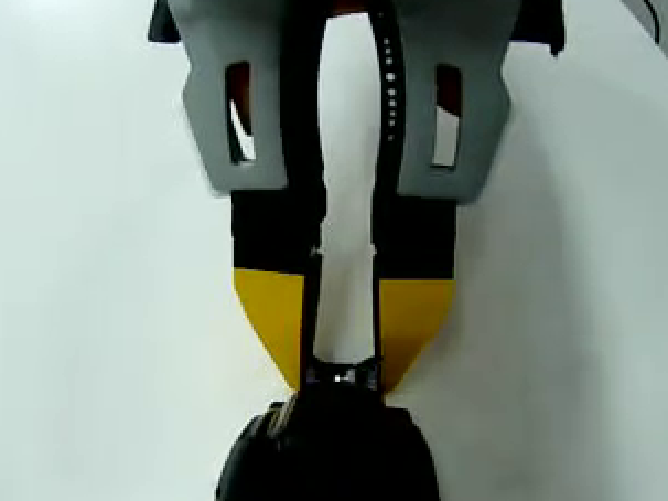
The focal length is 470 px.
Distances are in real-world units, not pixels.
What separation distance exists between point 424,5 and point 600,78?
0.742 feet

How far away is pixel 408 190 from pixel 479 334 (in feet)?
0.241

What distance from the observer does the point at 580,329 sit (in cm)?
16.4

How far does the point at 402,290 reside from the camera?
0.416ft

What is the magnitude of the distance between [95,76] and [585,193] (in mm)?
287

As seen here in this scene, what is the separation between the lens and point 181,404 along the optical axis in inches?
5.92

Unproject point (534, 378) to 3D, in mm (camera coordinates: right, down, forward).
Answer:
(74, 44, 155)

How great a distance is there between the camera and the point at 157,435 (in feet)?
0.474

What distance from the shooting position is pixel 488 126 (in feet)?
0.355

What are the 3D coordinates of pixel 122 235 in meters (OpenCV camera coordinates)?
(-0.092, -0.010, 0.189)

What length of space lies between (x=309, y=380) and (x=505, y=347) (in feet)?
0.243

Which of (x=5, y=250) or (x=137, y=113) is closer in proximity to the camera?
(x=5, y=250)

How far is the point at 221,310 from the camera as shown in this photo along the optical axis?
0.169 m

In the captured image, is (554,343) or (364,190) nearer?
(554,343)

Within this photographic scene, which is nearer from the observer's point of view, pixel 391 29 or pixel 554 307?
pixel 391 29

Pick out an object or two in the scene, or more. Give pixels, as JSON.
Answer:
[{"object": "blade", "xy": [340, 374]}]

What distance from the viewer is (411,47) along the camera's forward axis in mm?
102

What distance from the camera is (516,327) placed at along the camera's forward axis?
165 mm
